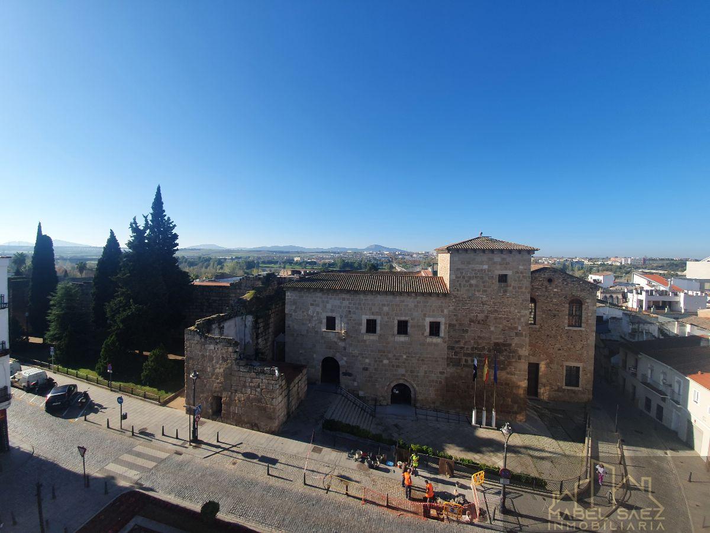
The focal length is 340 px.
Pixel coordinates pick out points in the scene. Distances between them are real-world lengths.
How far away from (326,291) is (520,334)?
490 inches

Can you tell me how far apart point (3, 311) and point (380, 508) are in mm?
18899

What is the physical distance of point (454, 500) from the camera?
13.3 metres

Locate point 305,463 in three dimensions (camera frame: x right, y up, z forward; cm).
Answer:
(-219, -873, 1489)

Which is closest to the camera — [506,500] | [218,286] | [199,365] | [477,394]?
[506,500]

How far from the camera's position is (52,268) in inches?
1310

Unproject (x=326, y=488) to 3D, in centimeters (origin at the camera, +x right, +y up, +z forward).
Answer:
(-112, -885, 1338)

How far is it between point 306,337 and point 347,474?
32.4 feet

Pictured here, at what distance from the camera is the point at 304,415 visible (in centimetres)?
1878

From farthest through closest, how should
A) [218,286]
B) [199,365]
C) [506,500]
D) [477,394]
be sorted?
[218,286], [477,394], [199,365], [506,500]

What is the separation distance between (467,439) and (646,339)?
77.1ft

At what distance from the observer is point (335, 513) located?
1227 centimetres

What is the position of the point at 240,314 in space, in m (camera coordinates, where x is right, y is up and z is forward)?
(-7.29, -3.03, 21.36)

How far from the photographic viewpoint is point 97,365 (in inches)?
925

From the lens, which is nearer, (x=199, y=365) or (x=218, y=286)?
(x=199, y=365)

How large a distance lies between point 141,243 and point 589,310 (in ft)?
111

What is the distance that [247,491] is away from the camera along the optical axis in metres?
13.1

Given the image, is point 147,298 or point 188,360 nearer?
point 188,360

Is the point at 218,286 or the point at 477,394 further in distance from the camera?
the point at 218,286

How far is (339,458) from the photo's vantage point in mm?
15430

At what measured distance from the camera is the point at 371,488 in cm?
1366

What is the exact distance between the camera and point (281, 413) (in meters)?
17.5

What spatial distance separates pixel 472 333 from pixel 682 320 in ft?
92.5
